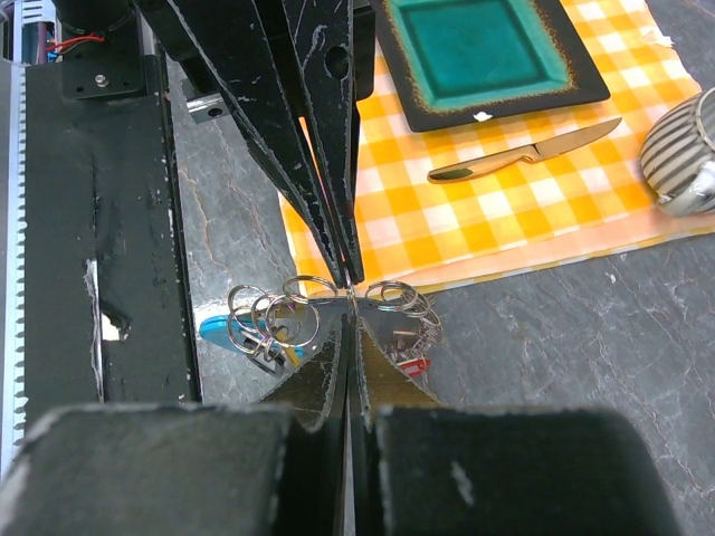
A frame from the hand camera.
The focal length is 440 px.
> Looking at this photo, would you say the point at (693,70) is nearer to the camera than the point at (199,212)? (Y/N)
N
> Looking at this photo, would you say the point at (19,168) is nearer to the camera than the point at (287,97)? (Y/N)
N
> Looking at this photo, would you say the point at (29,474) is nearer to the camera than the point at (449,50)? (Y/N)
Y
